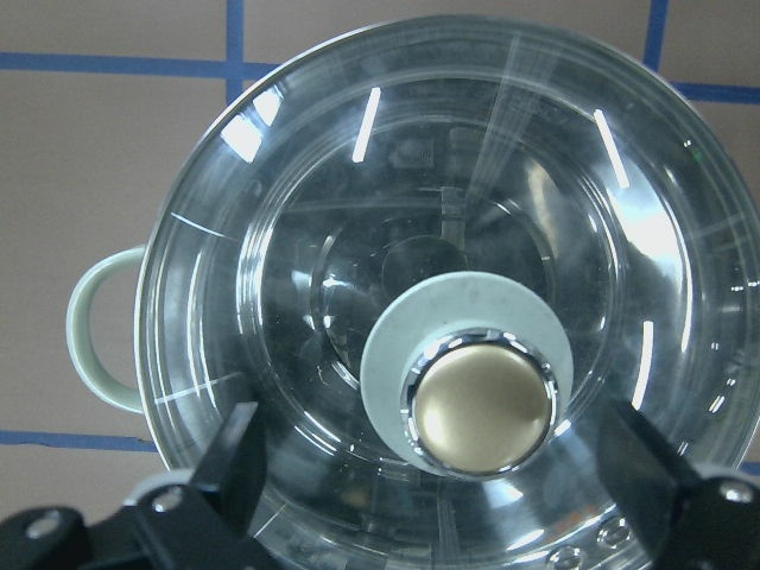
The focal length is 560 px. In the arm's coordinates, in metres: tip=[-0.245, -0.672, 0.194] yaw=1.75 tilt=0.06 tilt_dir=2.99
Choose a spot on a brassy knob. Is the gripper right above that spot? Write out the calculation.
Brassy knob: pixel (481, 410)
Going straight down, the gripper lands at: (429, 417)
Error right in the image ≈ 0.013 m
Error up in the image ≈ 0.005 m
Image right, in the arm's axes = (cos(yaw), sin(yaw)) = (cos(1.75), sin(1.75)) = (-0.178, 0.984)
Image up, in the arm's axes = (-sin(yaw), cos(yaw)) = (-0.984, -0.178)
Move = error right · image right + error up · image up = 0.013 · (-0.178, 0.984) + 0.005 · (-0.984, -0.178) = (-0.007, 0.012) m
Goal = tip + move = (-0.245, -0.672) + (-0.007, 0.012) = (-0.252, -0.660) m
Distance to move = √((-0.007)² + 0.012²) = 0.014 m
Lined up (within 0.02 m)? 0.014 < 0.02, so yes
